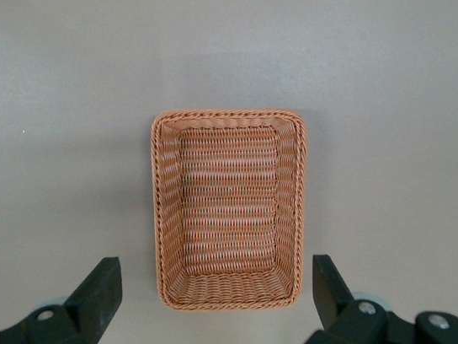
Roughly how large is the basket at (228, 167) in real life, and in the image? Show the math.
Real size ≈ 32.0 cm
Opposite edges: (228, 111), (230, 309)
Apparent size = sqrt((230 - 228)^2 + (309 - 111)^2) = 198 px
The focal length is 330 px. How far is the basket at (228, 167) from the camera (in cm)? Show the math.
Depth = focal length * real size / apparent size = 330 * 32.0 / 198 = 53.3 cm
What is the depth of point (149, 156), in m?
0.564
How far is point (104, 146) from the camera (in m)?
0.560
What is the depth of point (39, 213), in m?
0.572
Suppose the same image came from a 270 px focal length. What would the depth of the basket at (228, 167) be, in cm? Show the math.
Depth = focal length * real size / apparent size = 270 * 32.0 / 198 = 43.6 cm
